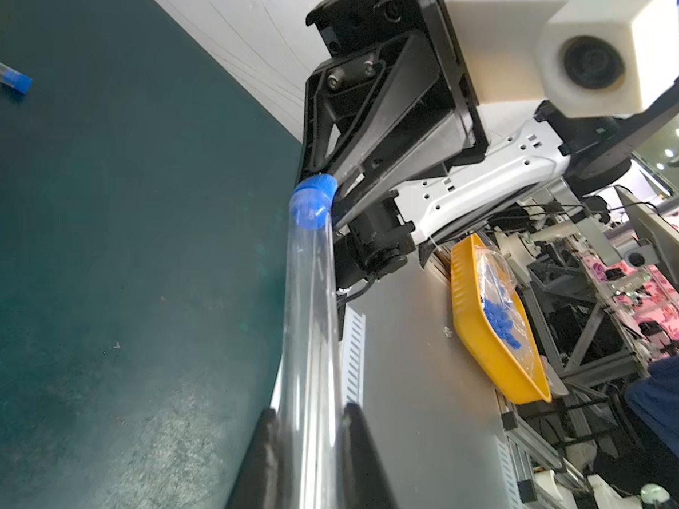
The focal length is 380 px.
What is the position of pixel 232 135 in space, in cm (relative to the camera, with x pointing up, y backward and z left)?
(17.4, -57.2, 16.8)

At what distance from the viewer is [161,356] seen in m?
0.336

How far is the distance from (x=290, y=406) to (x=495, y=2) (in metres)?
0.159

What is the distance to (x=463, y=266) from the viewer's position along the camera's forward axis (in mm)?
905

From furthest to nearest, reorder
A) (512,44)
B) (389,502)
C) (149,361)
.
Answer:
(149,361) > (512,44) > (389,502)

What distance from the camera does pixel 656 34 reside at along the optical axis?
12.4 cm

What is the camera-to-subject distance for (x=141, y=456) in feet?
0.954

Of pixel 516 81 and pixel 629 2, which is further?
pixel 516 81

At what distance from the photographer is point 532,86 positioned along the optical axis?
0.544ft

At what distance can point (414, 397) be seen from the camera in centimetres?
60.2

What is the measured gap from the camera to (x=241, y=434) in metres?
0.363

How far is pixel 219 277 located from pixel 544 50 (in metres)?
0.367

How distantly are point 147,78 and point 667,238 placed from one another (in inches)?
33.57

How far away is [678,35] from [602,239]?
0.808 metres

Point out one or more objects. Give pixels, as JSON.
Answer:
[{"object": "clear test tube", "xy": [311, 313]}]

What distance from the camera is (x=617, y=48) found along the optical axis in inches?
4.94

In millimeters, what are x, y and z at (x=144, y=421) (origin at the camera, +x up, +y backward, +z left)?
(-122, -303, 155)

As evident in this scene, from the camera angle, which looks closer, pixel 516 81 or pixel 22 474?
pixel 516 81
